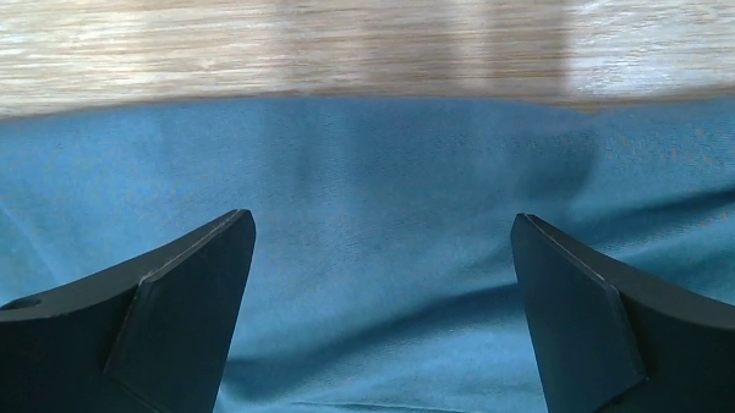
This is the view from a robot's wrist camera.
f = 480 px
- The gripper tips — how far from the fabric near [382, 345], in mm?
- Approximately 72 millimetres.
